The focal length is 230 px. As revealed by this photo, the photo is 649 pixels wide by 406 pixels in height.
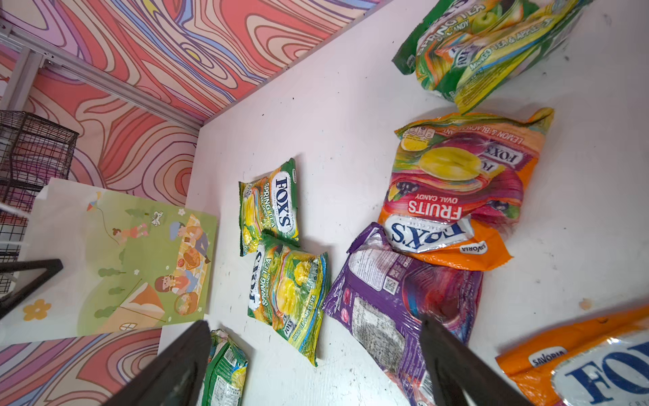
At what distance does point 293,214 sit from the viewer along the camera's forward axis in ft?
1.161

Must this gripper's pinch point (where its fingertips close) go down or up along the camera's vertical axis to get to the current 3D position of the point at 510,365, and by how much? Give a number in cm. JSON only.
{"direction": "down", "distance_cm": 6.7}

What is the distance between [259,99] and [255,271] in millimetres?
387

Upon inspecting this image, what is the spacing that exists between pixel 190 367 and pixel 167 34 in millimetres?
633

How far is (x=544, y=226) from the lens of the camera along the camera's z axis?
0.189m

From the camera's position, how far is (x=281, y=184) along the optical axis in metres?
0.372

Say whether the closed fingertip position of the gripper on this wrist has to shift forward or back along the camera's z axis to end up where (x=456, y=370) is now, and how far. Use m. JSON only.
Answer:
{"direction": "back", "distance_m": 0.022}

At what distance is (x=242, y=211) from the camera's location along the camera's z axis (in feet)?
1.402

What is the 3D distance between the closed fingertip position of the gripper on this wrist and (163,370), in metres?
0.051

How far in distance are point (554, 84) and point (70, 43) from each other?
890 mm

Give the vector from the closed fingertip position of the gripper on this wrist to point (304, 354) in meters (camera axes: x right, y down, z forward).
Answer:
(-0.008, 0.136, 0.204)

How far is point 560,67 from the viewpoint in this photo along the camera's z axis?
0.204m

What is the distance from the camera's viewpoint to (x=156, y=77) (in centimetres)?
61.9

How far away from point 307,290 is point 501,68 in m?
0.286

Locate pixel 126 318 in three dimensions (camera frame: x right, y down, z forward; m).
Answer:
(-0.316, 0.187, 0.388)

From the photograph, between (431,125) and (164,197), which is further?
(164,197)

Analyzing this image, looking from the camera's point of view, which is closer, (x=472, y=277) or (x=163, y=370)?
(x=163, y=370)

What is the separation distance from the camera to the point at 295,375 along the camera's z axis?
316 millimetres

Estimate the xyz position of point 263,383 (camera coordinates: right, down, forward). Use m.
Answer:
(-0.074, 0.261, 0.350)

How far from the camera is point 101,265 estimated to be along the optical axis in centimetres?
36.4

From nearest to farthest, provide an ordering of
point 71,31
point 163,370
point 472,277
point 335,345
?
point 163,370
point 472,277
point 335,345
point 71,31

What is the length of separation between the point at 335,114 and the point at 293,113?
10.9 cm

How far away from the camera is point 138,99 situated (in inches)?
26.45

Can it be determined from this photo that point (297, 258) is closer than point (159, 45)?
Yes

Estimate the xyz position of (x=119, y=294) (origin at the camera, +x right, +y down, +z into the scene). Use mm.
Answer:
(-323, 145, 381)

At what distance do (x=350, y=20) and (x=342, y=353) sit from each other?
508 millimetres

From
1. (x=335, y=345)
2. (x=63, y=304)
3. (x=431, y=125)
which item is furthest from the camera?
(x=63, y=304)
